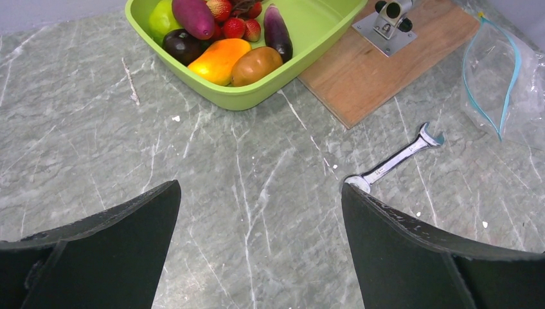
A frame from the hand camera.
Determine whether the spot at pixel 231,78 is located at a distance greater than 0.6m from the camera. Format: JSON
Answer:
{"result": false}
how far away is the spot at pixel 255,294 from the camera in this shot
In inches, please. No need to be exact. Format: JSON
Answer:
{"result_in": 14}
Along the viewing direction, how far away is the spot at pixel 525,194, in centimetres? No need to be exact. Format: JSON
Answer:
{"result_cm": 45}
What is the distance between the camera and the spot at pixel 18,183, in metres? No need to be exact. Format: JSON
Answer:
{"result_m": 0.37}
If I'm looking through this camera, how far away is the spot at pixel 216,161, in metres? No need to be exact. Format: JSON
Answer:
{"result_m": 0.41}
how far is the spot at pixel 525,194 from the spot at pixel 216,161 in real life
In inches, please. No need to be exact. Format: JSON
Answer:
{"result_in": 20}
